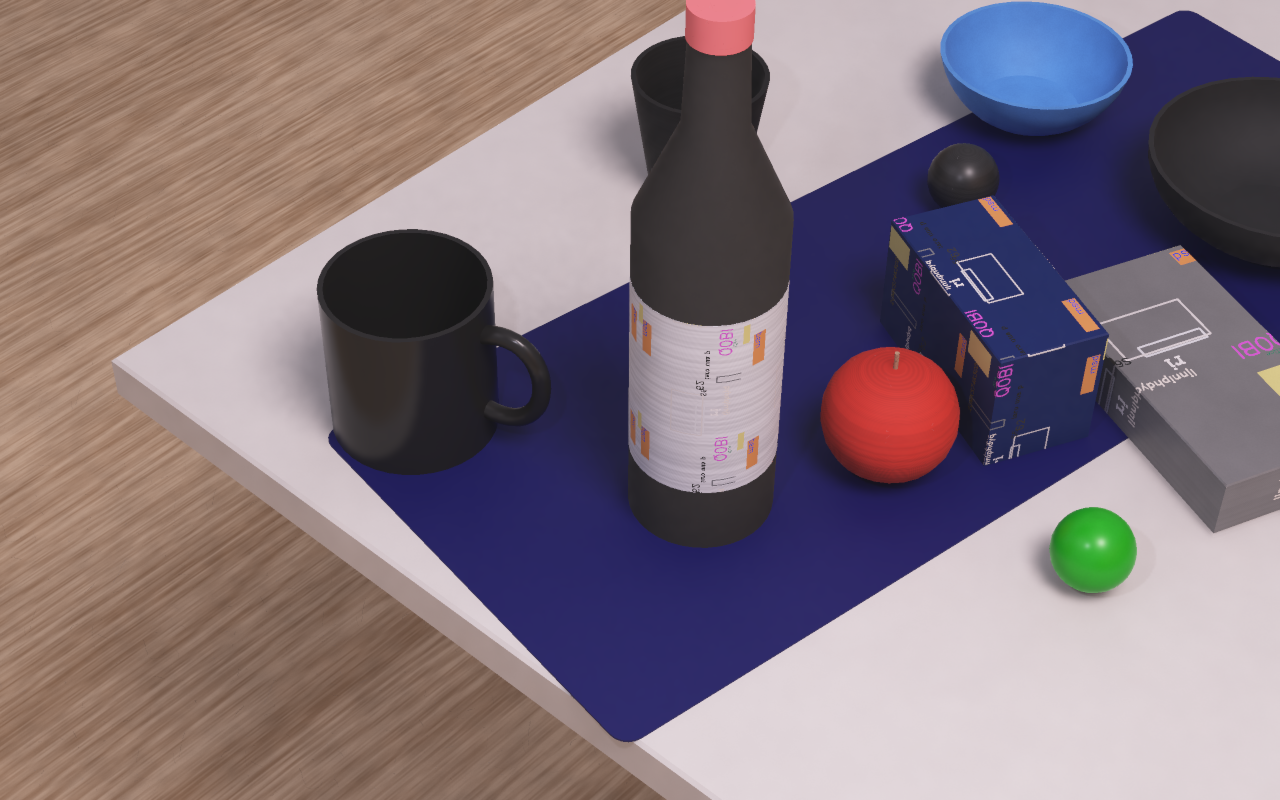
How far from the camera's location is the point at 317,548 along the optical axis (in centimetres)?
208.2

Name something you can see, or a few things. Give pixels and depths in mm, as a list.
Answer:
- bottle (708, 302): 1003 mm
- box (994, 327): 1128 mm

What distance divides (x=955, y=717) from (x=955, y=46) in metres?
0.521

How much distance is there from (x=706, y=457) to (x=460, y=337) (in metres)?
0.140

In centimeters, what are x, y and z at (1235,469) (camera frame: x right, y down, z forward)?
(30.3, 3.5, 111.0)

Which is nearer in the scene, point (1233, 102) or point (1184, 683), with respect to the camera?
point (1184, 683)

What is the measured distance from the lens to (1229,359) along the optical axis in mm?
1172

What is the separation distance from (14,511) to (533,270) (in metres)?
1.014

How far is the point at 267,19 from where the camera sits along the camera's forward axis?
274.2 centimetres

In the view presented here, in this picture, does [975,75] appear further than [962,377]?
Yes

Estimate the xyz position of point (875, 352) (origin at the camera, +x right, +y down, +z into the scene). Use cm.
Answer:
(12.2, -2.5, 113.1)

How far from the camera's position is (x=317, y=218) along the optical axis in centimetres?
245.1

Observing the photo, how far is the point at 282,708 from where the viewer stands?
76.38 inches

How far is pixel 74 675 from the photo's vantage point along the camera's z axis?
196.5 cm

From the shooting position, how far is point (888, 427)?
1105 mm

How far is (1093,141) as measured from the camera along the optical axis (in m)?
1.374

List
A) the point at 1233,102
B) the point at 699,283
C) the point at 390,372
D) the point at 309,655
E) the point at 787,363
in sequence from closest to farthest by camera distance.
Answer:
1. the point at 699,283
2. the point at 390,372
3. the point at 787,363
4. the point at 1233,102
5. the point at 309,655

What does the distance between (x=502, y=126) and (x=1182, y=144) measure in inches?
16.57
